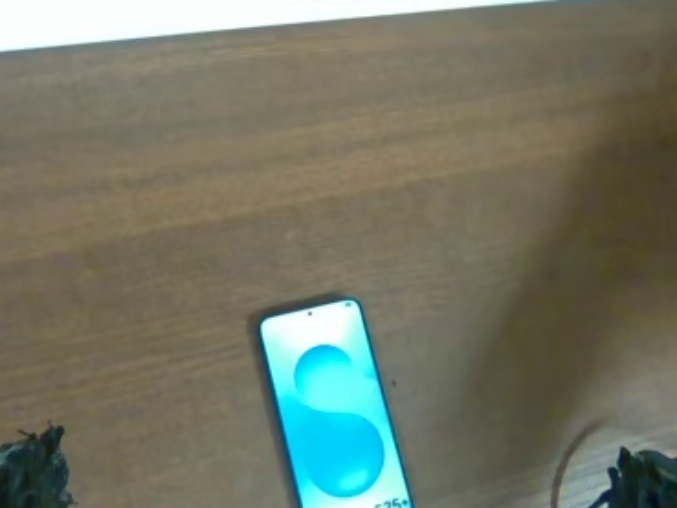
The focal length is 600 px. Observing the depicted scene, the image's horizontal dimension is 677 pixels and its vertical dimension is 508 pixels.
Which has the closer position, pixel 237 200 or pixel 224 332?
pixel 224 332

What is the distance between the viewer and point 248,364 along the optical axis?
40.9 cm

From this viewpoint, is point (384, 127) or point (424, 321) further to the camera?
point (384, 127)

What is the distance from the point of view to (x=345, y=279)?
0.441 m

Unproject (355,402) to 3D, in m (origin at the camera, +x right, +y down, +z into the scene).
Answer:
(0.012, 0.103, 0.410)

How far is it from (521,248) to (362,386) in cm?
17.9

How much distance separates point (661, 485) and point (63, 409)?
36.9cm

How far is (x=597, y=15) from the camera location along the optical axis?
572mm

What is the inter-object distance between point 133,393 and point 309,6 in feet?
1.040

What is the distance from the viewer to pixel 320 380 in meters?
0.408

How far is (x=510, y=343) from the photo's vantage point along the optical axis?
1.510 feet

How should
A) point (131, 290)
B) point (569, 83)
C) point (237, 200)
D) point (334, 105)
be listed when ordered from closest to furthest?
1. point (131, 290)
2. point (237, 200)
3. point (334, 105)
4. point (569, 83)

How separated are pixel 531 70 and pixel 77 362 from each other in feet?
1.443

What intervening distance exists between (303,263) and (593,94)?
0.321 m

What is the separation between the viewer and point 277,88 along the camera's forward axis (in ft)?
1.535

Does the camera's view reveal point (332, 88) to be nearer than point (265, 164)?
No

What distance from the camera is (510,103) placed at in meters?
0.519

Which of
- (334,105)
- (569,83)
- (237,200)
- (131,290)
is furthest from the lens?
(569,83)

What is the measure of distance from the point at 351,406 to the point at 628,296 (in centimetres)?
26.3

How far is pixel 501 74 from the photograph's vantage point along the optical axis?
52.5cm

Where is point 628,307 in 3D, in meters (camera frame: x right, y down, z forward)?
(0.245, 0.045, 0.496)

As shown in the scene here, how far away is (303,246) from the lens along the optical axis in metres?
0.440

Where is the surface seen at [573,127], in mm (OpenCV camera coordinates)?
(210, -113, 530)
